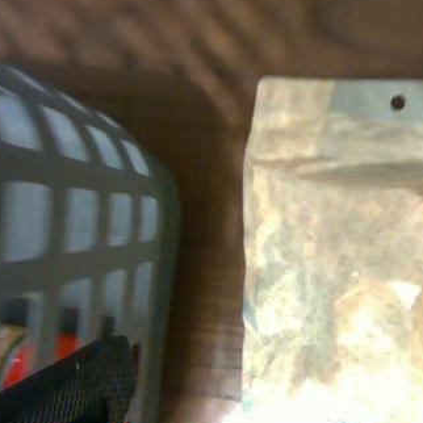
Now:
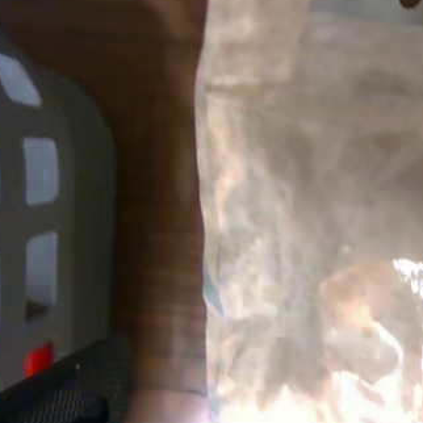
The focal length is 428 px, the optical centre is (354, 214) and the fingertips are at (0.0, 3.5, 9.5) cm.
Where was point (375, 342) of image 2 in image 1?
[375, 341]
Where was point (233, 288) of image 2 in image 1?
[267, 309]
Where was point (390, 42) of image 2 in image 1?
[385, 133]
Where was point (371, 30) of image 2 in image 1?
[371, 125]
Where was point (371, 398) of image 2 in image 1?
[373, 384]
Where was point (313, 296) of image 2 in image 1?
[330, 310]
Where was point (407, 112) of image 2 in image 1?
[396, 180]
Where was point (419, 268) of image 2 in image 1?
[405, 286]
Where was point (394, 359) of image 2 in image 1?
[389, 353]
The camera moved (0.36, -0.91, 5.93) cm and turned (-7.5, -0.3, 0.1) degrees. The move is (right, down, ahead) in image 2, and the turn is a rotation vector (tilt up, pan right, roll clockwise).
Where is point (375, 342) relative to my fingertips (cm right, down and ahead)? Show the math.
In image 1: (375, 341)
Lens distortion: small
With the camera's turn undone = (375, 341) rotated by (7.5, 0.3, -0.1) degrees = (377, 282)
Parallax in y = 282 − 342 = -60 px
Pixels from centre = 282 − 214 = 68 px
Depth = (focal length × move down − pixels from centre × move ahead) / parallax = (428 × (-0.91) − 68 × 5.93) / (-60) = (-389.48 − 403.24) / (-60) = -792.72 / (-60) = 13.2 cm
Right of the camera = (x − centre x) × depth / focal length = (375 − 354) × 13.2 / 428 = 0.6 cm
Down from the camera = (y − centre y) × depth / focal length = (342 − 214) × 13.2 / 428 = 3.9 cm
From the fingertips = (right, down, depth) − fingertips = (0.6, 3.9, 13.2) − (0.0, 3.5, 9.5) = (0.6, 0.4, 3.7) cm
Between the fingers? no
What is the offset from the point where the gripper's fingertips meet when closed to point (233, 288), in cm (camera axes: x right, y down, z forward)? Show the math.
In image 1: (267, 309)
Lens distortion: small
With the camera's turn undone = (267, 309) rotated by (7.5, 0.3, -0.1) degrees = (271, 252)
Parallax in x = 271 − 233 = 38 px
Pixels from centre = 271 − 354 = -83 px
Depth = (focal length × move right − pixels from centre × move ahead) / parallax = (428 × 0.36 − (-83) × 5.93) / 38 = (154.08 − (-492.19)) / 38 = 646.27 / 38 = 17.0 cm
Right of the camera = (x − centre x) × depth / focal length = (233 − 354) × 17.0 / 428 = -4.8 cm
Down from the camera = (y − centre y) × depth / focal length = (288 − 214) × 17.0 / 428 = 2.9 cm
From the fingertips = (right, down, depth) − fingertips = (-4.8, 2.9, 17.0) − (0.0, 3.5, 9.5) = (-4.8, -0.6, 7.5) cm
Between the fingers? no
